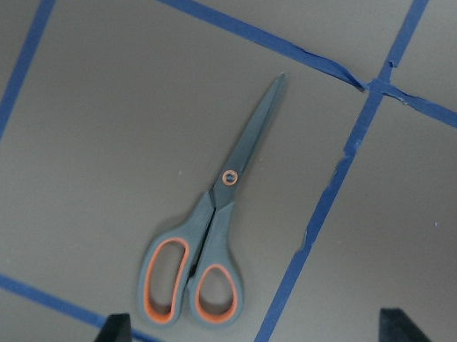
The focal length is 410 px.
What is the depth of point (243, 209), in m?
0.30
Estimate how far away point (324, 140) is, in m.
0.30
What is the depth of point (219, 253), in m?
0.29
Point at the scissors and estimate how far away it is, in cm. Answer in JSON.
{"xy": [201, 236], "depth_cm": 29.4}
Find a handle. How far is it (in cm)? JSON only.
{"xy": [215, 256], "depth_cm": 29.3}
